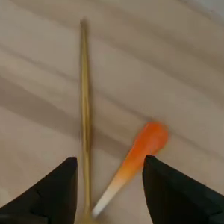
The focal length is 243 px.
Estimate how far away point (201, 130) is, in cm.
18.4
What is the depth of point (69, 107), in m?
0.202
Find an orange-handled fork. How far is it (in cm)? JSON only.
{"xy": [131, 164], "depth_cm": 19.6}
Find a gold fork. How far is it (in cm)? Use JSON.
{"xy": [85, 130], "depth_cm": 19.9}
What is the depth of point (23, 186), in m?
0.218
